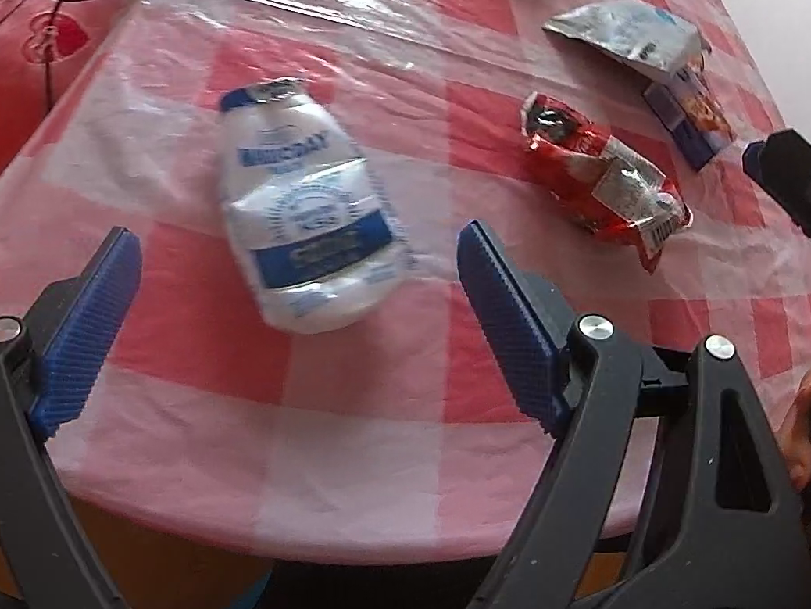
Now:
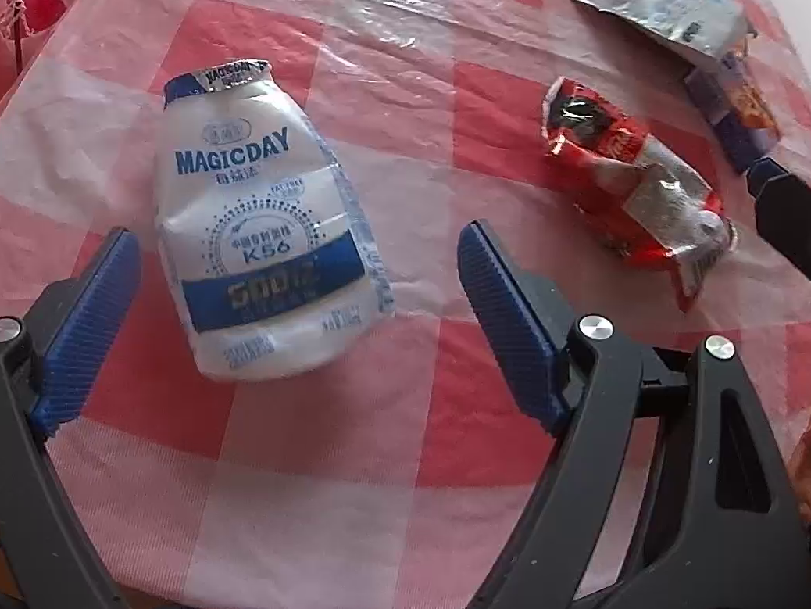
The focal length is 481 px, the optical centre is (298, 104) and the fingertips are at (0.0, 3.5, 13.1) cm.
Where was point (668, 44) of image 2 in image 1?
[627, 63]
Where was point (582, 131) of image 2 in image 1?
[554, 134]
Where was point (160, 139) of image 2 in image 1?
[220, 141]
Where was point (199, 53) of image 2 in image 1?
[238, 74]
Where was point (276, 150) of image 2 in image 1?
[317, 148]
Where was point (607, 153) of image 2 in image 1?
[576, 149]
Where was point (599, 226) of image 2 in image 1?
[573, 209]
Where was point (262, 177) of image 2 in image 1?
[308, 169]
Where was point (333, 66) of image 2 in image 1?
[348, 85]
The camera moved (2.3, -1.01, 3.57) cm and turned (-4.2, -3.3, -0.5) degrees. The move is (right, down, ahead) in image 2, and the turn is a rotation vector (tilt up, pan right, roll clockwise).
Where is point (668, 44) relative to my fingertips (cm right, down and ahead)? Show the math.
In image 1: (627, 63)
Lens distortion: too large to triangulate
Estimated depth ≈ 20.2 cm
Right of the camera ≈ 20.0 cm
Down from the camera ≈ -3.2 cm
From the fingertips = (right, down, depth) - fingertips = (20.0, -3.2, 20.2) - (0.0, 3.5, 13.1) = (20.0, -6.7, 7.1) cm
If I closed now, would that point be between the fingertips? no
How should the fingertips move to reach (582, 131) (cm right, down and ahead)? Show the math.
In image 1: (554, 134)
Lens distortion: noticeable, but triangulation still works here
With the camera's turn undone = (554, 134) rotated by (4.2, 3.3, 0.5) degrees = (590, 102)
Disparity in y = 102 - 131 = -29 px
Pixels from centre = 102 - 104 = -2 px
Depth = (focal length × move down - pixels from centre × move ahead) / disparity = (481 × (-1.01) - (-2) × 3.57) / (-29) = (-485.81 - (-7.14)) / (-29) = -478.67 / (-29) = 16.5 cm
Right of the camera ≈ 11.2 cm
Down from the camera ≈ 1.1 cm
From the fingertips = (right, down, depth) - fingertips = (11.2, 1.1, 16.5) - (0.0, 3.5, 13.1) = (11.2, -2.4, 3.4) cm
If I closed now, would that point be between the fingertips? no
